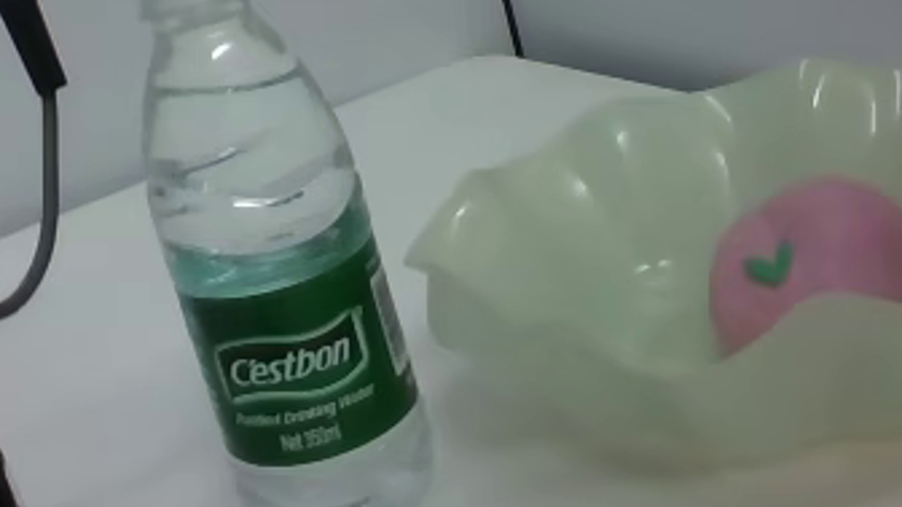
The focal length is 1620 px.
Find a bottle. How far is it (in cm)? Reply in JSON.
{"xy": [285, 266], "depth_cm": 44.2}
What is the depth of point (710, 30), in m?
0.778
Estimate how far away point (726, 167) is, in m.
0.576
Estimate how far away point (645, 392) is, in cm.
42.4
